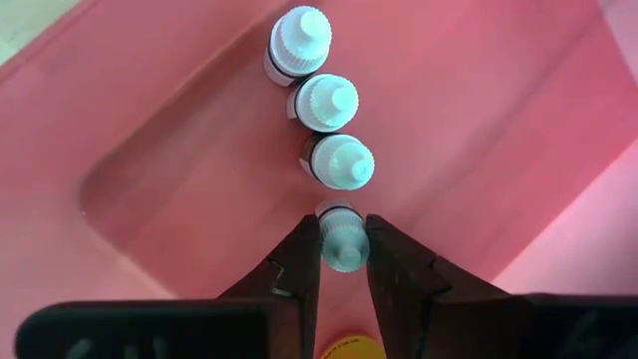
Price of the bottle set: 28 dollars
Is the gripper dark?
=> Yes, it's black.
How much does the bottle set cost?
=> The bottle set costs 28 dollars.
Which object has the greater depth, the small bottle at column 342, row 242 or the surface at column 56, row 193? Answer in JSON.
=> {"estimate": "surface at column 56, row 193"}
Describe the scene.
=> A dark two-fingered gripper is around a small white-capped bottle over a reddish-pink tray or box. Three similar bottles stand in a row just beyond it. Part of a round yellow object shows at the bottom edge.
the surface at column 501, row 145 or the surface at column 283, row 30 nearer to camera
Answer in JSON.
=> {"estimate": "surface at column 283, row 30"}
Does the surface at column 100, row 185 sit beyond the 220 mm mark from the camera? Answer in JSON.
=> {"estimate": false}
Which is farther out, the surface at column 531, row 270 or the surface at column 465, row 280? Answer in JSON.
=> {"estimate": "surface at column 531, row 270"}
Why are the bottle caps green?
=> They're white, not green.
